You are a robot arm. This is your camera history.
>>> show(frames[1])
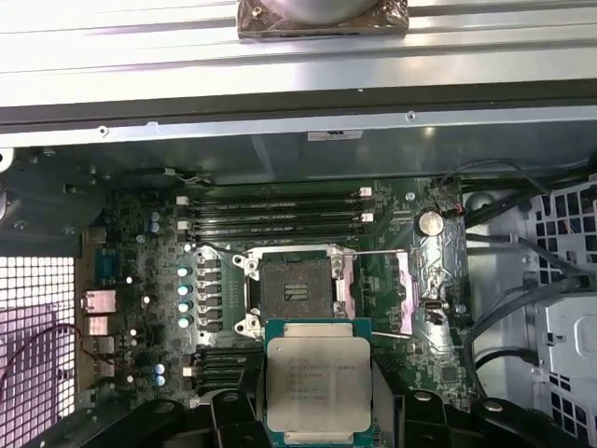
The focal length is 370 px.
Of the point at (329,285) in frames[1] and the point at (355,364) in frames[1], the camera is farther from the point at (329,285) in frames[1].
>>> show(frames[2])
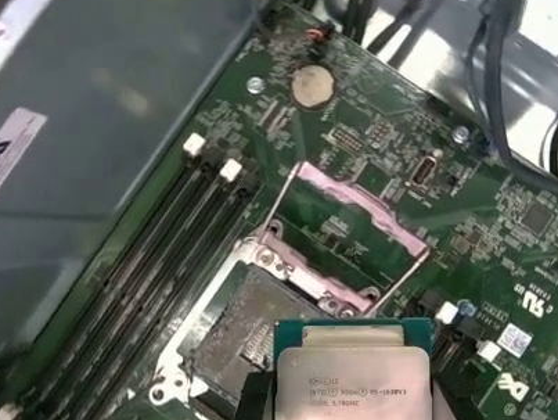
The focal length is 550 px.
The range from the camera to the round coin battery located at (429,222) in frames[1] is 30.4 cm.
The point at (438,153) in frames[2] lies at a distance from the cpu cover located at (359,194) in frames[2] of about 4.2 cm.
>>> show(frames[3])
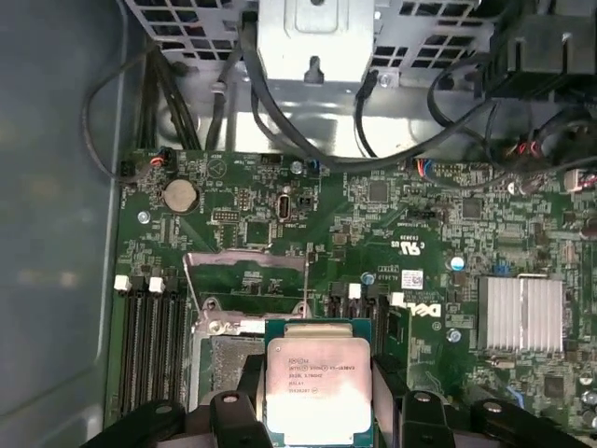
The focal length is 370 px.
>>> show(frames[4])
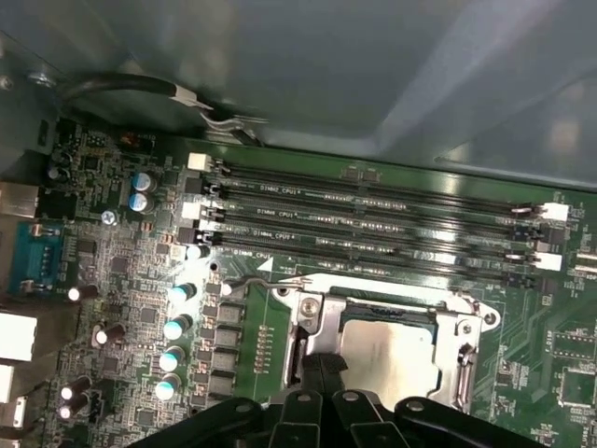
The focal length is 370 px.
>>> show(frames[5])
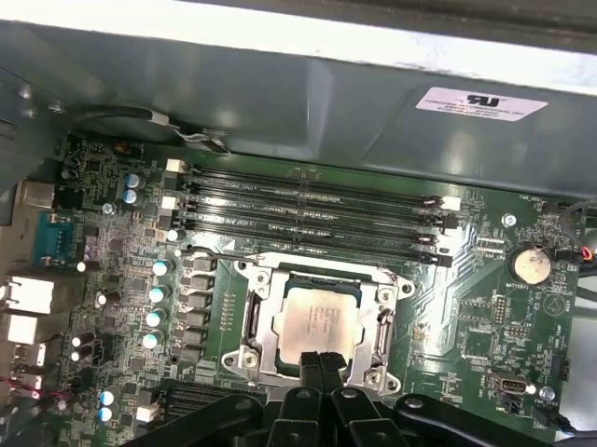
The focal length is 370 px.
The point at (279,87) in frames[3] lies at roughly 16.0 cm from the camera.
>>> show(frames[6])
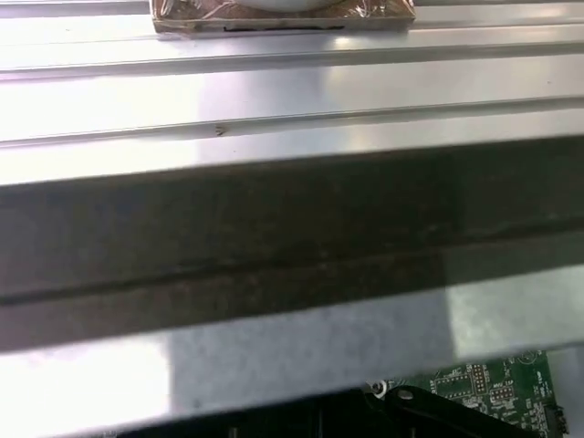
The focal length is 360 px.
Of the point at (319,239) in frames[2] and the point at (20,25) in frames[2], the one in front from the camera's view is the point at (20,25) in frames[2].
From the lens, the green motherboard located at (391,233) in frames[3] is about 23.0 cm away.
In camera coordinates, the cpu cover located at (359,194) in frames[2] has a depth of 26.0 cm.
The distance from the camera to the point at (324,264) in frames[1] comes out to 30.3 cm.
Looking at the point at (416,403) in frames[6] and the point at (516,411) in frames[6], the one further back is the point at (516,411) in frames[6].
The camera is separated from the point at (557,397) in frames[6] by 20.4 cm.
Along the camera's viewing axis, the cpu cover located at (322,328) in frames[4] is 16.0 cm out.
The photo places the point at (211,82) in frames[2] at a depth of 26.5 cm.
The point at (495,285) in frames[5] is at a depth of 20.9 cm.
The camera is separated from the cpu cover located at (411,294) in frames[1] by 29.7 cm.
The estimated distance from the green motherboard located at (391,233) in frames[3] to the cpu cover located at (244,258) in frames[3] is 9.2 cm.
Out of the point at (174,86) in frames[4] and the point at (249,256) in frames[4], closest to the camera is the point at (174,86) in frames[4].
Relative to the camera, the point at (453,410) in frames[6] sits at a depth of 9.9 cm.
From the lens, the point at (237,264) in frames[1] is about 30.8 cm away.
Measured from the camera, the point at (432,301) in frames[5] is 21.0 cm away.
